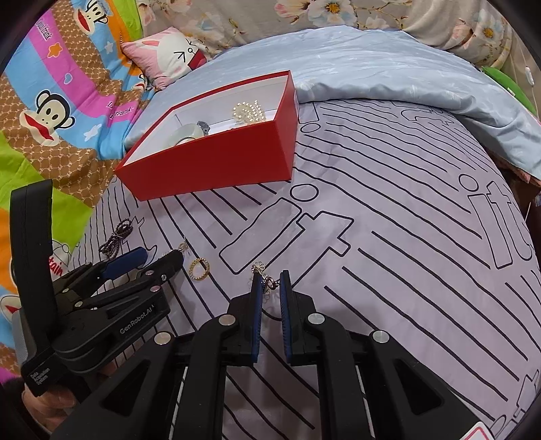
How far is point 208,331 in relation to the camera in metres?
0.070

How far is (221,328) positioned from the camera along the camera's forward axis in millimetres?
73

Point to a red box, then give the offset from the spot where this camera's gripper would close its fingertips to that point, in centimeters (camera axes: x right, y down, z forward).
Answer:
(216,158), offset (-5.4, -10.2, 5.9)

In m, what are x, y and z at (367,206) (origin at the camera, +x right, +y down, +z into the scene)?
(0.079, -0.017, 0.161)

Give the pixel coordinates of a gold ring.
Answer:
[199, 269]

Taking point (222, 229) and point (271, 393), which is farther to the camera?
point (222, 229)

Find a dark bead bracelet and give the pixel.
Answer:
(117, 235)

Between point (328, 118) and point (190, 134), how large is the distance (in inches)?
8.48

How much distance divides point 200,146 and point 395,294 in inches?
7.82

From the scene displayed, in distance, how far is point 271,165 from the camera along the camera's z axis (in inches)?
7.42

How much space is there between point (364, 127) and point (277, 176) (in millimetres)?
135

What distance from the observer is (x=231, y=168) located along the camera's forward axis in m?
0.197

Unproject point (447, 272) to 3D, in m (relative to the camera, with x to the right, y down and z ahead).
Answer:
(0.127, 0.032, 0.110)

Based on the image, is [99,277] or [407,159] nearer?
[99,277]

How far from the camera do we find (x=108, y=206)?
29.3 centimetres

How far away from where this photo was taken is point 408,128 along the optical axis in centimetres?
20.2

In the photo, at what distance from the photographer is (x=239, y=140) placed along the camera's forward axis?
0.550ft

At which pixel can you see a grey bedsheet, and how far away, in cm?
(389,243), 13.8 cm

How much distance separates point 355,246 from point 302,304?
75 millimetres

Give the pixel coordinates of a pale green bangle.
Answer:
(186, 132)

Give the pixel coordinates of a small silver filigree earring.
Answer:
(265, 279)

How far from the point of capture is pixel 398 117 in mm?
219

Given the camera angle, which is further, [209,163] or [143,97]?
[143,97]
